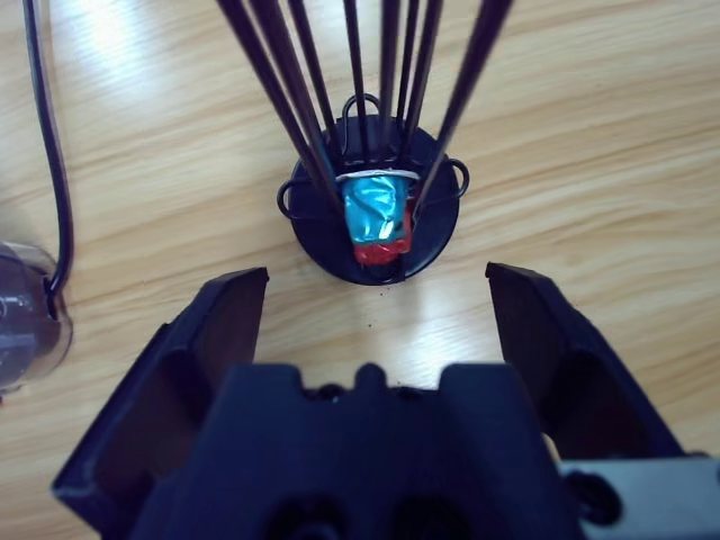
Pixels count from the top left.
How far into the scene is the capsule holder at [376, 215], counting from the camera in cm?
Roughly 12.6 centimeters.
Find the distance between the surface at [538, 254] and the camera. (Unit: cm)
Roughly 22.3 centimeters.
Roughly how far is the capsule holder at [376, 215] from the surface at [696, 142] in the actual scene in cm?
Roughly 25.7 centimeters.
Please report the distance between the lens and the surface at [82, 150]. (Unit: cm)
Roughly 22.8 centimeters.
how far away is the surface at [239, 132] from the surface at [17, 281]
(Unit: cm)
Roughly 16.3 centimeters.
